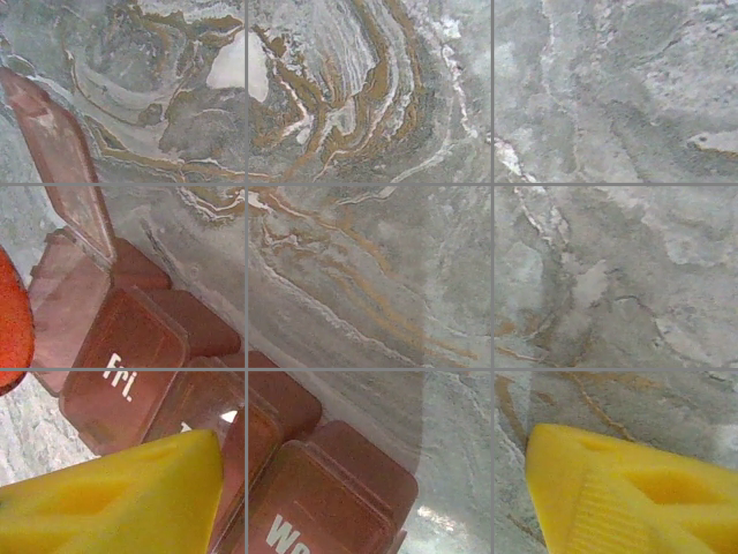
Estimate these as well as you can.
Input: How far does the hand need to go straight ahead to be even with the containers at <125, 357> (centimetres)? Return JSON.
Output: {"result_cm": 1.7}
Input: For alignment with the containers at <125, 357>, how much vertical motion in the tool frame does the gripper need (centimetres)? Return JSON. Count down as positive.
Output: {"down_cm": -1.0}
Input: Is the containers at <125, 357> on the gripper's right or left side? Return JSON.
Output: {"result": "left"}
